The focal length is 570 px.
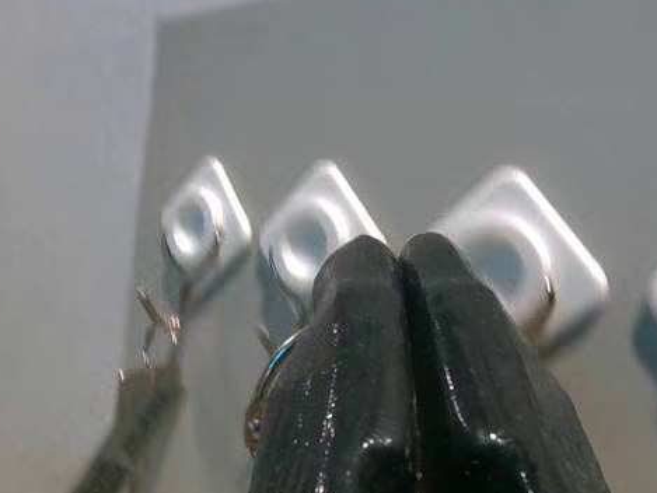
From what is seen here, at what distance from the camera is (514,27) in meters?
0.147

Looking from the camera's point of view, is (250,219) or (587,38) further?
(250,219)

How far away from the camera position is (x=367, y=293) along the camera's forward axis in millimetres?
75

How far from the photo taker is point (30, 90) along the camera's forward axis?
353mm

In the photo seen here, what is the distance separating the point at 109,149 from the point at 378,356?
258 millimetres

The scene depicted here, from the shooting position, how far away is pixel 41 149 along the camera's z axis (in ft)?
1.120

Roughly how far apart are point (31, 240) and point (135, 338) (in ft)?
0.432

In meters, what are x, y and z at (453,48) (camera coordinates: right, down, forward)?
(0.036, -0.057, 0.160)

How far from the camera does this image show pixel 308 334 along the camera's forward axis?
74 millimetres

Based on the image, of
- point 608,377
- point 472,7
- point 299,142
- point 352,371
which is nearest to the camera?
point 352,371

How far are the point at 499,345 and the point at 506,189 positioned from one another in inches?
3.28

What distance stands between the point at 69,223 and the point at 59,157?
0.131ft

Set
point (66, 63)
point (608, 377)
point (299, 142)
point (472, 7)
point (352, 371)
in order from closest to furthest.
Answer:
point (352, 371), point (608, 377), point (472, 7), point (299, 142), point (66, 63)

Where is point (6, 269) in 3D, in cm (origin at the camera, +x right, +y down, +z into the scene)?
(-20.2, 1.4, 37.0)

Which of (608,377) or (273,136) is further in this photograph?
(273,136)

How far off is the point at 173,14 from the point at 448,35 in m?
0.146

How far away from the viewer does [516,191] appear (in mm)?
140

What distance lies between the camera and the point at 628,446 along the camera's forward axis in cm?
12.3

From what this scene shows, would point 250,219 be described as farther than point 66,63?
No

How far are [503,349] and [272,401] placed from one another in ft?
0.091

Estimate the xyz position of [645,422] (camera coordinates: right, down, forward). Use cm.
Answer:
(6.8, 3.8, 12.1)

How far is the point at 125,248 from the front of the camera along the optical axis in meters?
0.275

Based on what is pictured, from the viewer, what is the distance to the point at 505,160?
0.146 meters
